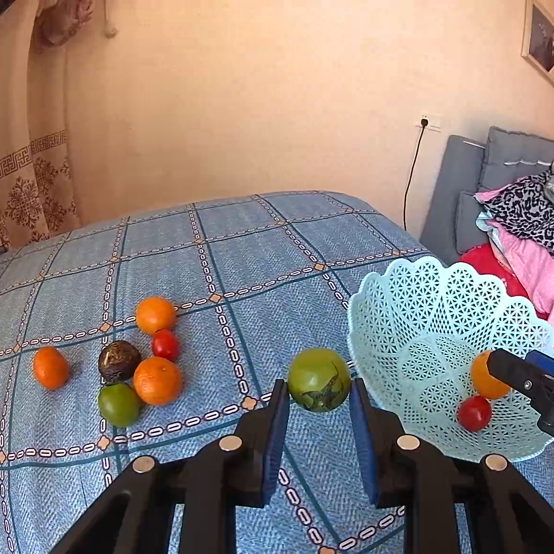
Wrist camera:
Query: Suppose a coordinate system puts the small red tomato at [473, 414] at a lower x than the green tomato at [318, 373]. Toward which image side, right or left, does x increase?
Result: Left.
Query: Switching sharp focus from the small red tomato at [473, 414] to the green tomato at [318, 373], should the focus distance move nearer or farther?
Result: Nearer.
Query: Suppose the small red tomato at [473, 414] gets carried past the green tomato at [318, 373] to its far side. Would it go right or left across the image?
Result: Left.
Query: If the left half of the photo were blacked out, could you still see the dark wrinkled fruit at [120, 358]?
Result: No.
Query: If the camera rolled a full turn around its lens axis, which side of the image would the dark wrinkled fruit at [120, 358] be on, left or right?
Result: Left.
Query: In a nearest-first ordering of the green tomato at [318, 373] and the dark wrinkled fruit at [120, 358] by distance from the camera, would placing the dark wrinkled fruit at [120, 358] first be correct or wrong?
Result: Wrong.
